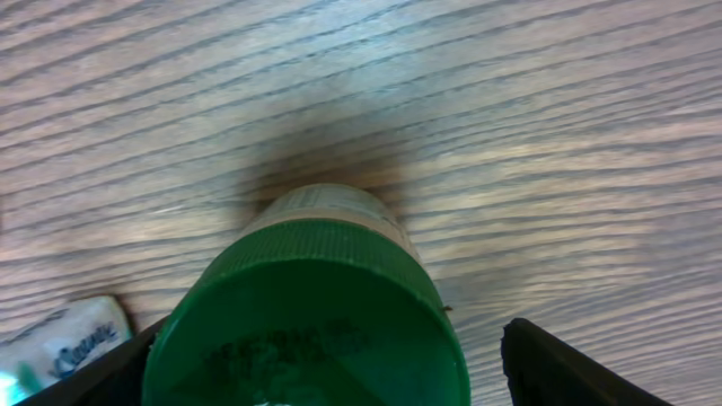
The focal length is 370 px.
### Need the camera-distance difference: the point at <345, 142> minus the point at <289, 299>.
(A) 396 mm
(B) 83 mm
(C) 235 mm
(D) 140 mm
(B)

### Give me the range from the camera to the point at <443, 192>.
(A) 100 mm
(B) 150 mm
(C) 225 mm
(B)

### Give the depth of the point at <414, 203> relative to the camera.
(A) 151 mm
(B) 379 mm
(C) 239 mm
(A)

### Tell me the distance from the viewpoint to the point at <476, 209>.
(A) 264 mm
(B) 152 mm
(B)

### Estimate the true distance between the point at <304, 45> and the point at <289, 299>.
(A) 72 mm
(B) 107 mm
(B)

### Judging from the image, how far is the point at <443, 192> from the point at <414, 203>?
(A) 24 mm
(B) 13 mm
(B)

### Give me the depth of the point at <304, 45>.
(A) 269 mm
(B) 526 mm
(C) 137 mm
(D) 1028 mm
(C)

### Has the point at <520, 213> got more than 200 mm of space between it and the camera?
(A) Yes
(B) No
(B)

